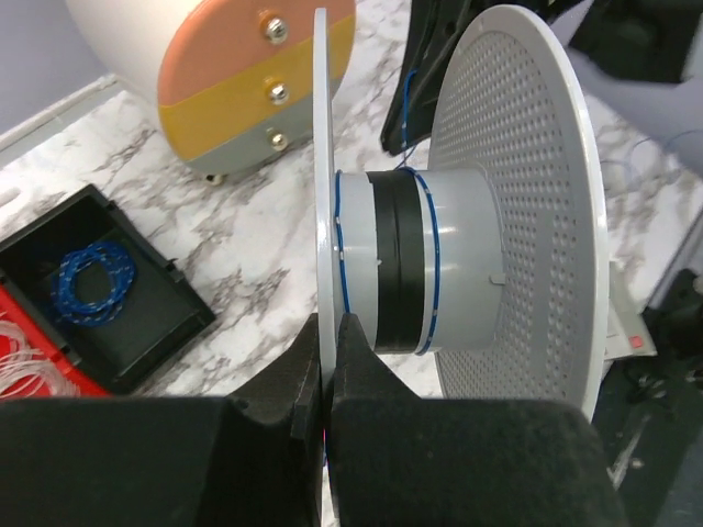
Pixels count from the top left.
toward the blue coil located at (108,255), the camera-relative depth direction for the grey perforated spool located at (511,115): farther
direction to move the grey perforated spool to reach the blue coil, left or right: left
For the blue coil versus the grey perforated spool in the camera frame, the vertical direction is down.
